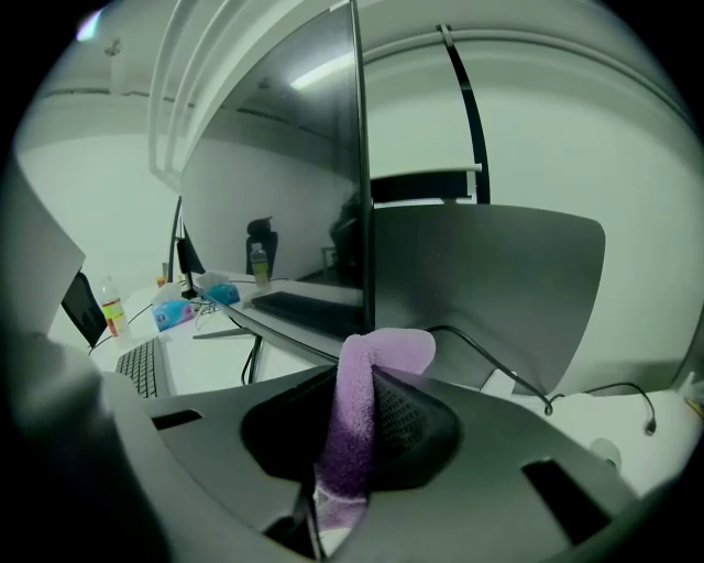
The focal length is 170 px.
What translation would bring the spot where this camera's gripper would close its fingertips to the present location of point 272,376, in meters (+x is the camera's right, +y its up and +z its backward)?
(-0.139, -0.110, -0.149)

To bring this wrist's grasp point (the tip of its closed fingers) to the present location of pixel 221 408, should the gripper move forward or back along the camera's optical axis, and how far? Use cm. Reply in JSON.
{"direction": "back", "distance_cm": 6.5}

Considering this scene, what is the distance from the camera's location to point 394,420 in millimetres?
74

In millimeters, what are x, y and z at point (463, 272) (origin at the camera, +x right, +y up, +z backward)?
(117, 13, -162)

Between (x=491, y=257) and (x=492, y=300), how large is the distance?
0.047 m

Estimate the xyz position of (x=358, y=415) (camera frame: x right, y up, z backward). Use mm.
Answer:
(2, -75, -82)

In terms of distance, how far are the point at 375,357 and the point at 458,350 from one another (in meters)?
0.153

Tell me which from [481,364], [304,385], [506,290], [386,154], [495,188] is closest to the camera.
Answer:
[304,385]

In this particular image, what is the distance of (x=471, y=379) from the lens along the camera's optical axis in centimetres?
18.7

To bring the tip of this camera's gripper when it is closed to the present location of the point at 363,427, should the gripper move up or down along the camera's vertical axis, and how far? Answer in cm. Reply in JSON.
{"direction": "down", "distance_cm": 2.9}

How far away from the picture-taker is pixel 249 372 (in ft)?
0.831

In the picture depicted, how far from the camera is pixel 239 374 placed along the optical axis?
25.0 cm

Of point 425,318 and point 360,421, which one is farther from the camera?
point 425,318

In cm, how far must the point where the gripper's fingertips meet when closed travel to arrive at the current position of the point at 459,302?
14.6

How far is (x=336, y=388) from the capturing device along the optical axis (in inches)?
3.54

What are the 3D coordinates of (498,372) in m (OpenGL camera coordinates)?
(0.187, -0.114, -0.162)

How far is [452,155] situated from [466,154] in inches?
1.56

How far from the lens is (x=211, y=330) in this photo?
39.3 centimetres

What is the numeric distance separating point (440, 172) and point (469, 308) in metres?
0.415

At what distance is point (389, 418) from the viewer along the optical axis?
77 millimetres

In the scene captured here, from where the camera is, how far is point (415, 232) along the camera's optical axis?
0.581 ft

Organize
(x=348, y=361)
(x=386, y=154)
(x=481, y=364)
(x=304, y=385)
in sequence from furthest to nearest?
(x=386, y=154), (x=481, y=364), (x=348, y=361), (x=304, y=385)

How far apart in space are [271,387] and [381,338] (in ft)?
0.244

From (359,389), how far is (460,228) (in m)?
0.173

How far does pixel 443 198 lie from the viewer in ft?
1.333

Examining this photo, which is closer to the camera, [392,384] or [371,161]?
[392,384]

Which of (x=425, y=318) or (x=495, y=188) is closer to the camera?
(x=425, y=318)
